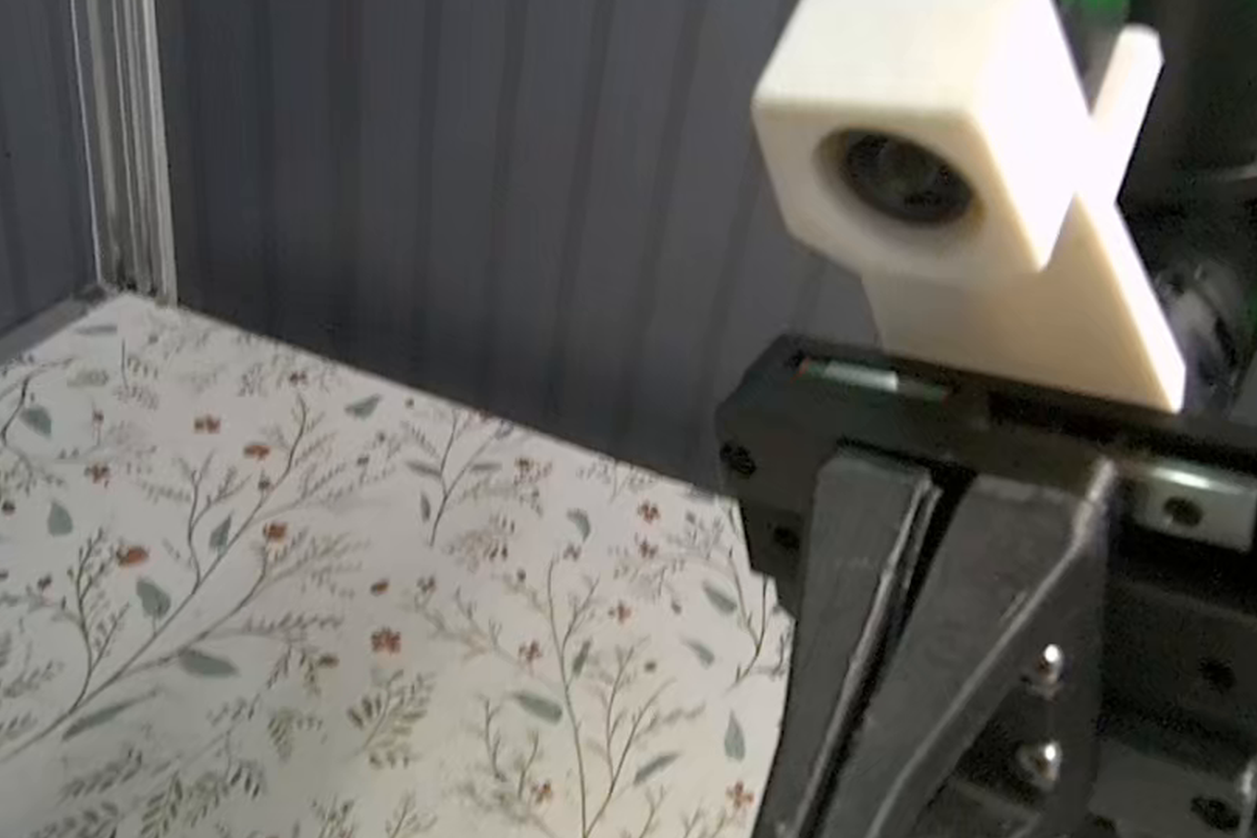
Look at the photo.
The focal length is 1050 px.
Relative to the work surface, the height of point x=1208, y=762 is 33.2 centimeters.
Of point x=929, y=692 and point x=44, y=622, point x=44, y=622 is lower.
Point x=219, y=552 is 0.0 centimeters above the work surface.
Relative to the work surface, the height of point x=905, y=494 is 35.9 centimeters.
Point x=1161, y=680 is 33.9 centimeters above the work surface.
